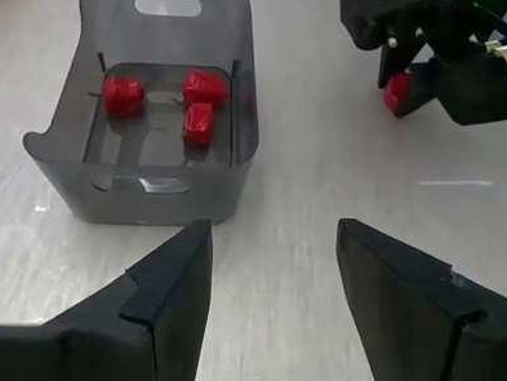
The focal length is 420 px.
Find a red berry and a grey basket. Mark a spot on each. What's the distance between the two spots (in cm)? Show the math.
Red berry: at (123, 92), depth ≈ 34.4 cm
Grey basket: at (123, 169), depth ≈ 23.9 cm
Difference across the image ≈ 7.1 cm
Depth difference = 34.4 - 23.9 = 10.5 cm
Straight-line distance = √(difference across the image² + depth difference²) = √(7.1² + 10.5²) = 12.7 cm
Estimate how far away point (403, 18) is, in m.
0.278
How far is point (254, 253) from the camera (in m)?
0.296
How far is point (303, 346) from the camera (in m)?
0.261
